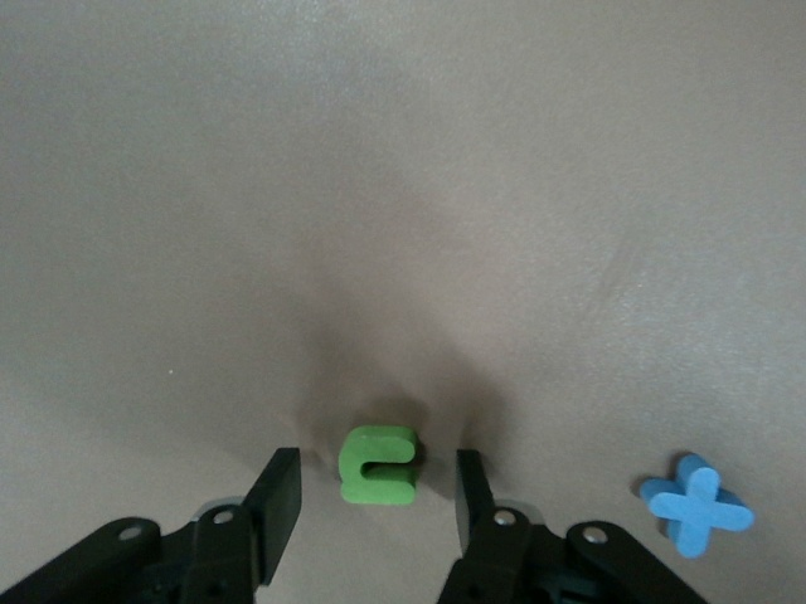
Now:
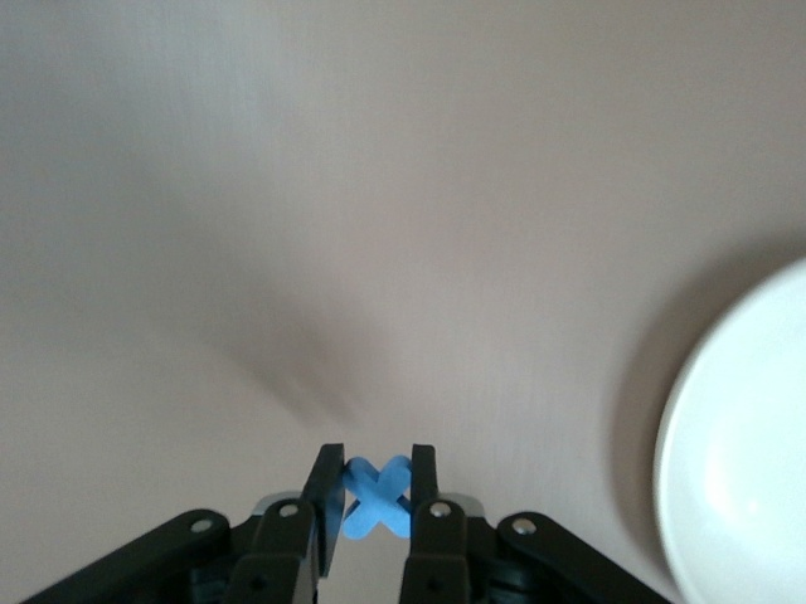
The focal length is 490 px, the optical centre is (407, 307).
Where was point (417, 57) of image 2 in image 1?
out of view
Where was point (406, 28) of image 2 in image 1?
out of view
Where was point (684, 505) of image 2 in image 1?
out of view
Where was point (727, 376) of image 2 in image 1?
out of view
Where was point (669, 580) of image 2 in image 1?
out of view
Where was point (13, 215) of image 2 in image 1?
out of view
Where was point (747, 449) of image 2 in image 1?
out of view
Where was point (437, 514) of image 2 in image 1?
on the gripper
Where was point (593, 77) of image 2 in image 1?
out of view
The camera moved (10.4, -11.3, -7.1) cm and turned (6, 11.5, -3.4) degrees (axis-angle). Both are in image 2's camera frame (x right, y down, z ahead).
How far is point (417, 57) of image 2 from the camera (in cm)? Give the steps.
Match in image 1: out of view, so can't triangulate
Estimated depth ≈ 20.9 cm
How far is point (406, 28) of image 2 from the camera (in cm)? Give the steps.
Match in image 1: out of view, so can't triangulate
Estimated depth ≈ 20.7 cm
